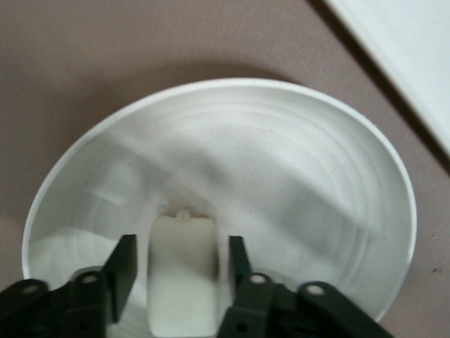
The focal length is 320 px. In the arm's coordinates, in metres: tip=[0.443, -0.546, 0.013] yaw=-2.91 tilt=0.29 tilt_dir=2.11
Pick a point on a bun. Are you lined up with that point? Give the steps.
Bun: at (182, 272)
Spot straight below the gripper: (181, 265)
Error right in the picture ≈ 0.000 m
Error up in the picture ≈ 0.007 m (measured parallel to the ground, though from here the point appears below the landing spot)
Picture right, in the arm's axes = (cos(yaw), sin(yaw)) = (cos(-2.91), sin(-2.91)) = (-0.973, -0.230)
Picture up, in the arm's axes = (-sin(yaw), cos(yaw)) = (0.230, -0.973)
Move = error right · picture right + error up · picture up = 0.000 · (-0.973, -0.230) + 0.007 · (0.230, -0.973) = (0.002, -0.007) m
Goal = tip + move = (0.443, -0.546) + (0.002, -0.007) = (0.445, -0.553) m
Length of the move = √(0.002² + (-0.007)²) = 0.007 m
Lined up (within 0.02 m)? 0.007 < 0.02, so yes
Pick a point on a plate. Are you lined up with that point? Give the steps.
Plate: at (264, 159)
Spot straight below the gripper: (181, 265)
Error right in the picture ≈ 0.045 m
Error up in the picture ≈ 0.051 m
Picture right, in the arm's axes = (cos(yaw), sin(yaw)) = (cos(-2.91), sin(-2.91)) = (-0.973, -0.230)
Picture up, in the arm's axes = (-sin(yaw), cos(yaw)) = (0.230, -0.973)
Move = error right · picture right + error up · picture up = 0.045 · (-0.973, -0.230) + 0.051 · (0.230, -0.973) = (-0.032, -0.060) m
Goal = tip + move = (0.443, -0.546) + (-0.032, -0.060) = (0.411, -0.606) m
Length of the move = √((-0.032)² + (-0.060)²) = 0.068 m
Lined up (within 0.02 m)? 0.068 ≥ 0.02, so no
